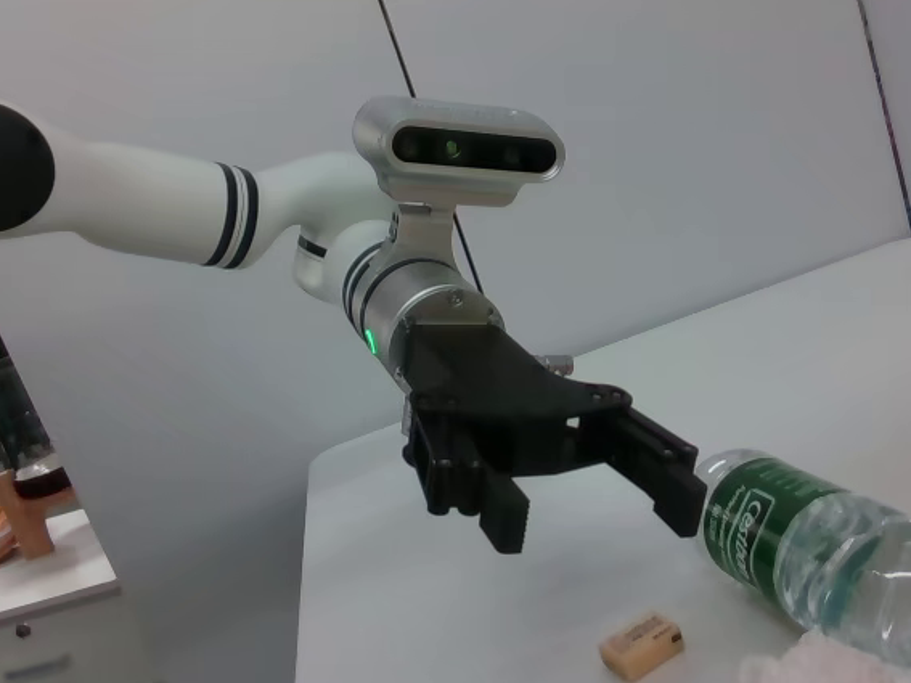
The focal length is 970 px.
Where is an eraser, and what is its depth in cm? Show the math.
Location: (640, 645)
Edges: (608, 668), (676, 625)
Span in the image = √((676 - 608)² + (668 - 625)²) = 80 px
Physical span ≈ 3.6 cm
Distance = focal length × physical span / span in the image = 970 × 3.6 / 80 = 43.6 cm
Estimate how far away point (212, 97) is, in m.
0.821
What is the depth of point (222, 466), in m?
0.888
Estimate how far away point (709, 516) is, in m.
0.453
